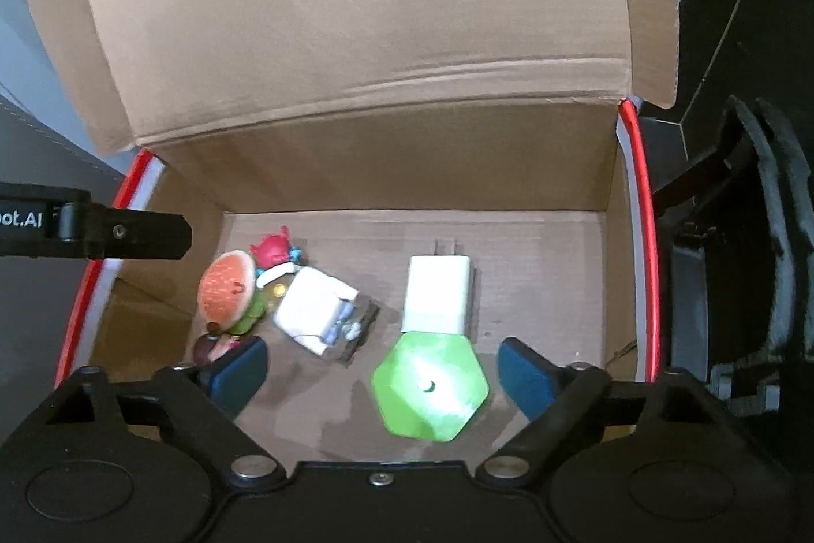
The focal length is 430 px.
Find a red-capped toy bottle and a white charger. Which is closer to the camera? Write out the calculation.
Red-capped toy bottle: pixel (274, 263), depth ≈ 29.1 cm
White charger: pixel (439, 300), depth ≈ 24.4 cm
Compare the depths: 24.4 < 29.1
Closer to the camera: white charger
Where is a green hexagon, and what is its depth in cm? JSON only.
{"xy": [430, 393], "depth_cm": 19.6}
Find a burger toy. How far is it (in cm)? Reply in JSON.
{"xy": [228, 292], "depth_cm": 28.8}
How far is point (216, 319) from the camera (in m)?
0.286
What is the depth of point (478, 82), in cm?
17.4
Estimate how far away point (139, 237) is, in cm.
13.1
